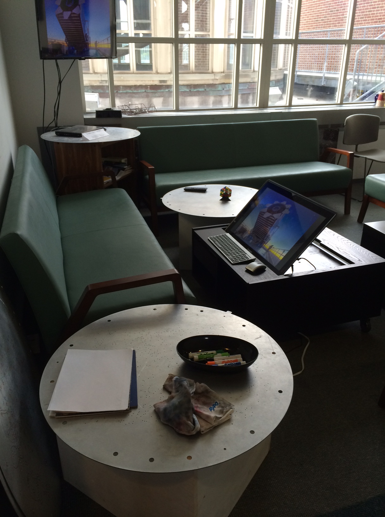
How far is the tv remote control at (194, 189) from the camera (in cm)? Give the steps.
Edge pixels: (183, 188), (207, 189)
Actual size across the line of sight ≈ 18.1 cm
Apparent size = √((207 − 183)² + (189 − 188)²) = 24 px
Focal length ≈ 410 px
Depth = focal length × actual size / apparent size = 410 × 18.1 / 24 = 309.2 cm
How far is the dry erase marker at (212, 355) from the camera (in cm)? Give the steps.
Edge pixels: (193, 358), (228, 353)
Actual size across the line of sight ≈ 11.2 cm
Apparent size = √((228 − 193)² + (358 − 353)²) = 35 px
Depth = focal length × actual size / apparent size = 410 × 11.2 / 35 = 131.2 cm
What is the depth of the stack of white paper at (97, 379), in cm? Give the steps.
Edge pixels: (55, 385), (131, 385)
Actual size across the line of sight ≈ 21.9 cm
Apparent size = 131 − 55 = 76 px
Depth = focal length × actual size / apparent size = 410 × 21.9 / 76 = 118.1 cm
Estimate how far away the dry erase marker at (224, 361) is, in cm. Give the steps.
Edge pixels: (206, 362), (243, 360)
Actual size across the line of sight ≈ 11.2 cm
Apparent size = √((243 − 206)² + (362 − 360)²) = 37 px
Depth = focal length × actual size / apparent size = 410 × 11.2 / 37 = 124.1 cm
